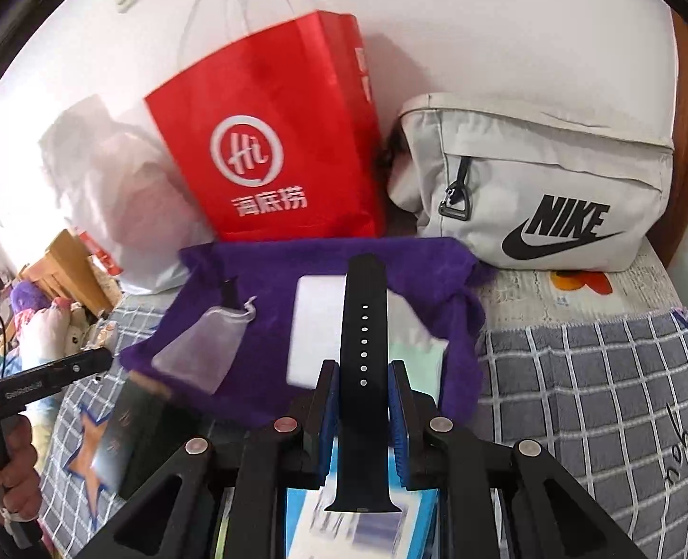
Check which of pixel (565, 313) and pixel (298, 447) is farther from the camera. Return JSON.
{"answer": "pixel (565, 313)"}

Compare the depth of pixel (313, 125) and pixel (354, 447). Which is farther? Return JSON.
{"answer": "pixel (313, 125)"}

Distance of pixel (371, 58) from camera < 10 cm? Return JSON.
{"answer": false}

